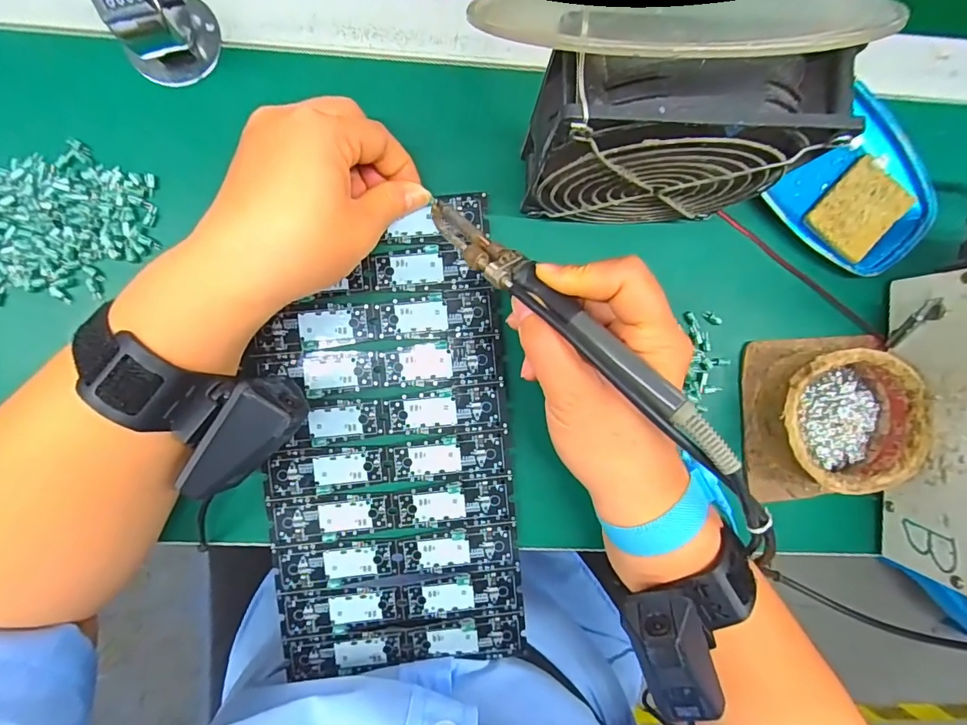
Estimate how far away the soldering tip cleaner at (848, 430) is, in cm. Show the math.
Edges: (782, 421), (931, 421)
Physical size ≈ 9.0 cm
Size in the image = 931 - 782 = 149 px
Focal length ≈ 460 px
Depth = focal length · physical size / size in the image = 460 · 9.0 / 149 = 27.8 cm
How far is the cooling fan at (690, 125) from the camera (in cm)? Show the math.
Edges: (526, 136), (861, 132)
Physical size ≈ 16.5 cm
Size in the image = √((861 - 526)² + (136 - 132)²) = 335 px
Depth = focal length · physical size / size in the image = 460 · 16.5 / 335 = 22.7 cm
